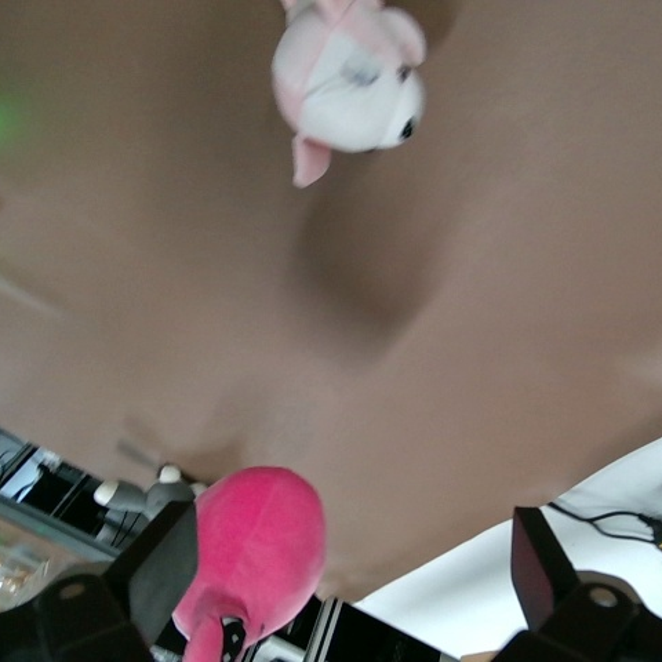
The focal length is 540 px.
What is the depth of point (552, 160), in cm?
49.4
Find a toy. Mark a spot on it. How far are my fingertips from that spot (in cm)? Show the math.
Where the fingertips would meet: pixel (355, 538), depth ≈ 16.4 cm
Toy: pixel (349, 93), depth ≈ 39.1 cm
Ahead = object depth − fingertip depth = 39.1 − 16.4 = 22.7 cm
Right of the fingertips ≈ -1.8 cm
Down from the fingertips ≈ -24.1 cm
Total distance = √(ahead² + right² + down²) = √(22.7² + (-1.8)² + (-24.1)²) = 33.2 cm
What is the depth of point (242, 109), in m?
0.548
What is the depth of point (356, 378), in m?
0.772
